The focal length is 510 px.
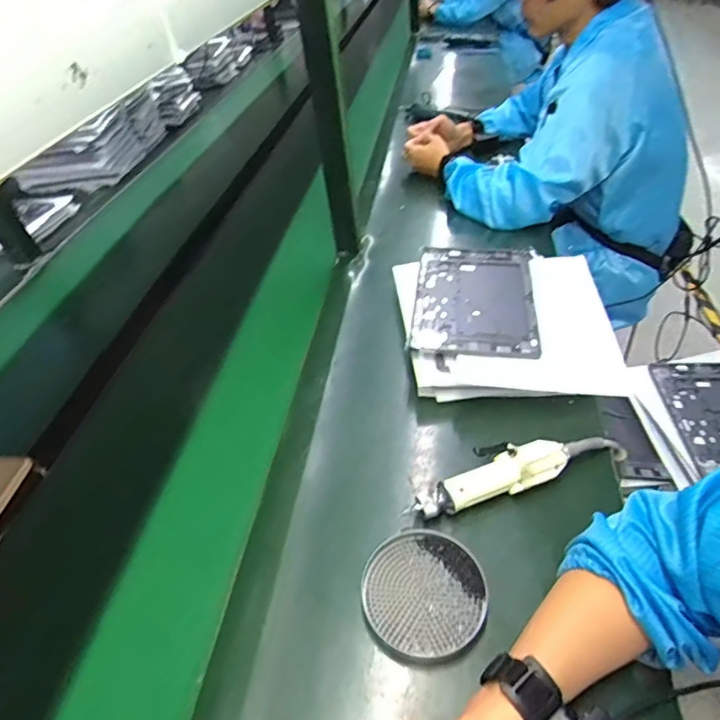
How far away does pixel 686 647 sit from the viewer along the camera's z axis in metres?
0.391

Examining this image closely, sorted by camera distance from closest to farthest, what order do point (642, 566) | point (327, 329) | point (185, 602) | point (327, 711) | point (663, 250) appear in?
point (642, 566), point (327, 711), point (185, 602), point (327, 329), point (663, 250)

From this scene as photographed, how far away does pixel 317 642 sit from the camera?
0.494 metres

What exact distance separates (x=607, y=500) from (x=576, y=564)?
0.410 ft

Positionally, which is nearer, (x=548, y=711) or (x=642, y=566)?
(x=548, y=711)

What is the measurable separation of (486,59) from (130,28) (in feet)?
6.391

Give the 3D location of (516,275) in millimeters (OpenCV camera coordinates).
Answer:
(235, -127, 774)

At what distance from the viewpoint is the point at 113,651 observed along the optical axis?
476 mm

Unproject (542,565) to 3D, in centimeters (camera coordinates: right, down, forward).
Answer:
(17.8, 20.1, 50.3)

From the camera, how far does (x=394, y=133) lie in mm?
1365

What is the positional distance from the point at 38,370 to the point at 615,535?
1035 millimetres

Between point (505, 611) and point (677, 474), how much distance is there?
0.420 meters

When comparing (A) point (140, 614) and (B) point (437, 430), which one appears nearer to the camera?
(A) point (140, 614)

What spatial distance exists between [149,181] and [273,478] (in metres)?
1.377

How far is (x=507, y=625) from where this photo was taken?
46.0cm

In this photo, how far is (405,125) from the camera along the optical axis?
137.0 centimetres

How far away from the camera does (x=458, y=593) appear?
479 mm

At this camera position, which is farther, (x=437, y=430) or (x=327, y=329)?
(x=327, y=329)

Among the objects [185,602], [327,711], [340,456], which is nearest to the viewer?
[327,711]

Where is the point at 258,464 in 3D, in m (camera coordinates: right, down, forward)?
(-0.121, 0.125, 0.615)

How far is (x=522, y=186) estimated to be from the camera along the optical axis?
90.4 cm

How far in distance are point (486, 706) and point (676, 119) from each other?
100.1 centimetres

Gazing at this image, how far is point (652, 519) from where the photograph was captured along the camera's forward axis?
1.427ft
